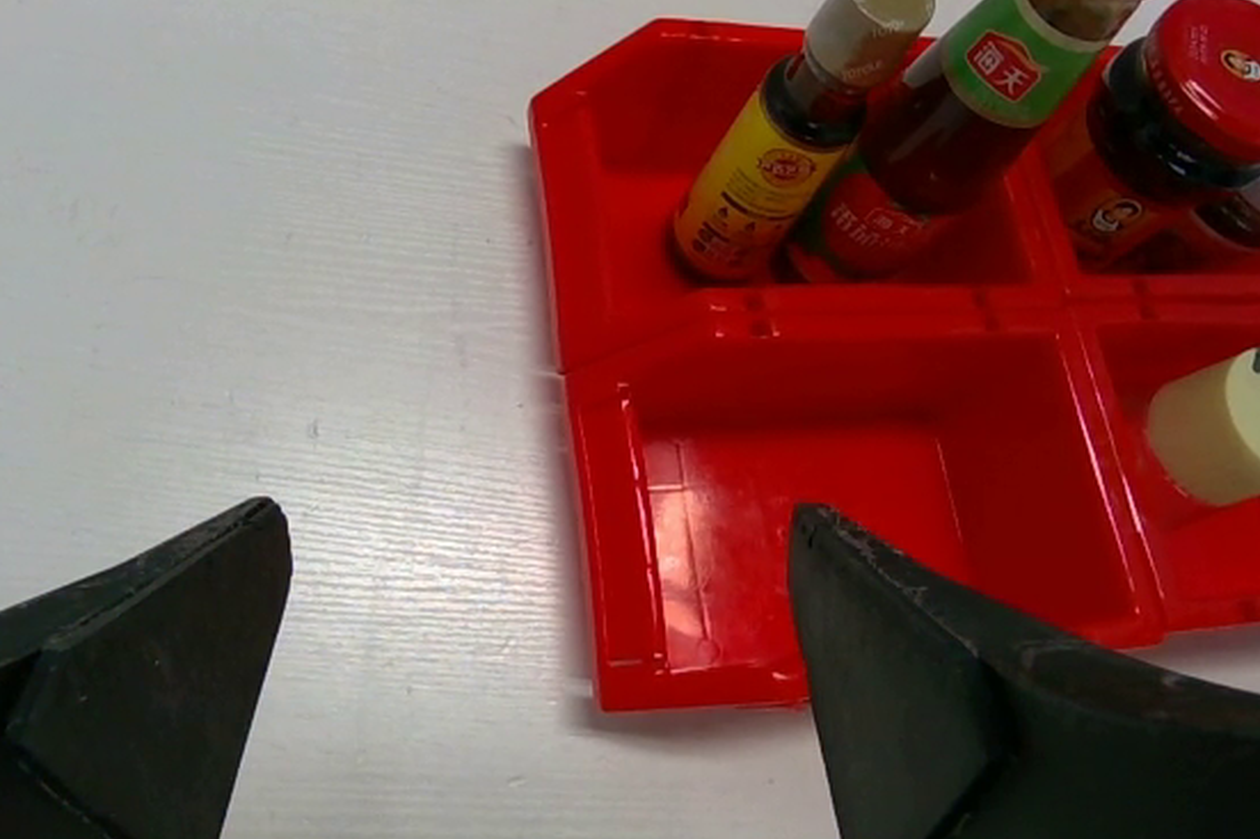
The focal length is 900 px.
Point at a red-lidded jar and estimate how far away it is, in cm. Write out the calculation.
Position in the image: (1206, 101)
Edge pixels: (1128, 46), (1222, 195)
Size in the image = sqrt((1222 - 1128)^2 + (195 - 46)^2) = 176 px
Real size ≈ 6.1 cm
Depth = focal length * real size / size in the image = 900 * 6.1 / 176 = 31.2 cm
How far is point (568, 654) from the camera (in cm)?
32.1
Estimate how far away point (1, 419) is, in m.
0.307
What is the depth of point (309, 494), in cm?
32.0
